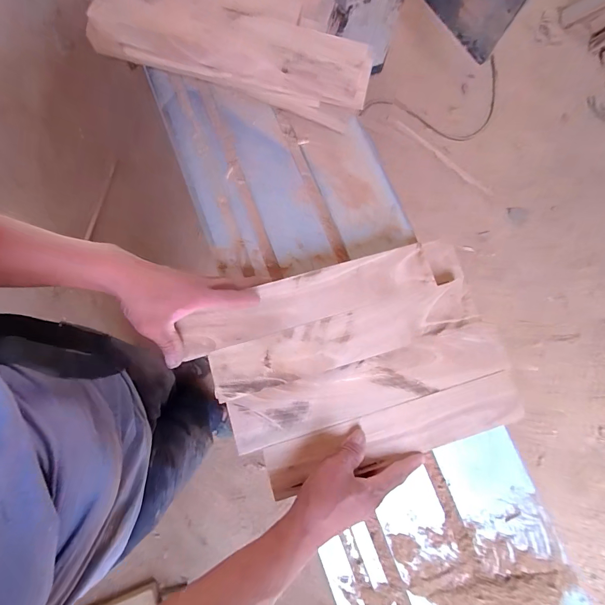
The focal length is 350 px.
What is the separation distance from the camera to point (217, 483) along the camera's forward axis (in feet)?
3.98

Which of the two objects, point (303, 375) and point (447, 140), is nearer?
point (303, 375)

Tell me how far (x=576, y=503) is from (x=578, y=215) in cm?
113.1

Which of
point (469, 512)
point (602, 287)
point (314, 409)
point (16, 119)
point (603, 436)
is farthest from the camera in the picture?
point (16, 119)

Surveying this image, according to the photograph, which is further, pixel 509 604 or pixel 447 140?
pixel 447 140

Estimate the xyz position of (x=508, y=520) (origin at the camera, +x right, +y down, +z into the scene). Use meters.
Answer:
(0.276, 0.292, 0.467)

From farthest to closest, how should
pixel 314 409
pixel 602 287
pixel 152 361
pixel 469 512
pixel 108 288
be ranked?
pixel 602 287
pixel 152 361
pixel 469 512
pixel 314 409
pixel 108 288

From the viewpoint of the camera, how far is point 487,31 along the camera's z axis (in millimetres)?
1185

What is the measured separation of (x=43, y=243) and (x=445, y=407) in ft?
1.57

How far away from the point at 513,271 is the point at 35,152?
7.396 feet

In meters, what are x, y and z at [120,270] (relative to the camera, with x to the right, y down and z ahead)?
(-0.196, -0.034, 0.374)

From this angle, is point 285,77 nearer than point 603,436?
Yes

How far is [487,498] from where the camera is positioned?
47.3cm

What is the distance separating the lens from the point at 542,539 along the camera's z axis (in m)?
0.46

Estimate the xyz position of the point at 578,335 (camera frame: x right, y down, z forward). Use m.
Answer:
(1.091, 0.130, 1.378)

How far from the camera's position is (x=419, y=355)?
0.44m

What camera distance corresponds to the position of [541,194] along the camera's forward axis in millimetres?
1503

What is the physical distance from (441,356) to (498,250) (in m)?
1.24

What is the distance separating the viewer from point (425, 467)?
0.48 meters

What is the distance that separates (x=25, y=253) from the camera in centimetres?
32.8

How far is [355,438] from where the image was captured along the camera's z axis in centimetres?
41.1

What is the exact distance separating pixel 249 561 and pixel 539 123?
2.04m

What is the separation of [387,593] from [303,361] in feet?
1.03
